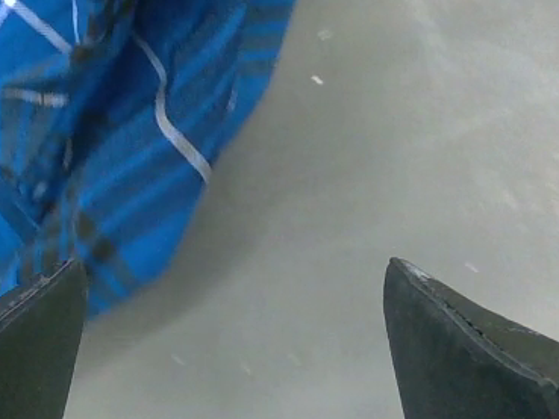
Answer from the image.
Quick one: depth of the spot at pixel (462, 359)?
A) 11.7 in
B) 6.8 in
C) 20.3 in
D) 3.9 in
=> D
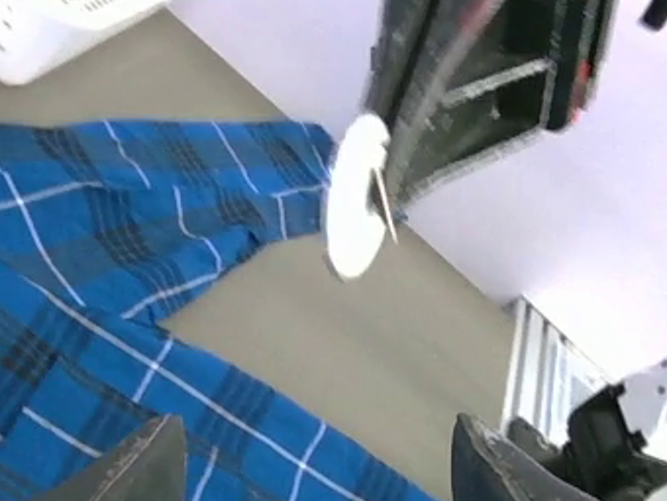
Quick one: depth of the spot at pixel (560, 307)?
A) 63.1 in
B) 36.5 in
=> B
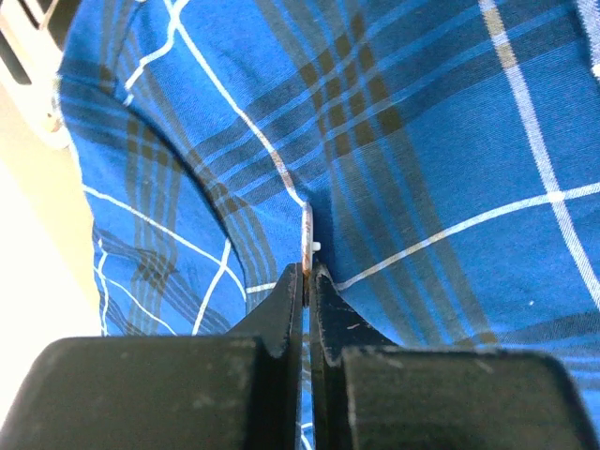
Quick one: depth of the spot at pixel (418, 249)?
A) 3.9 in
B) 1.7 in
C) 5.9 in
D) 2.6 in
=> C
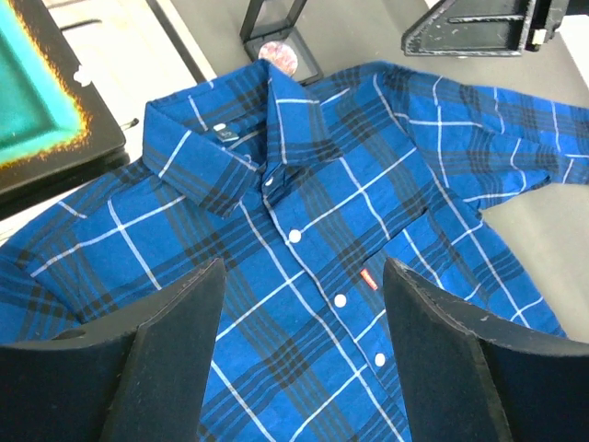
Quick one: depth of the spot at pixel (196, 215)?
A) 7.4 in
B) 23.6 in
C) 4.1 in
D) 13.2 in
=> D
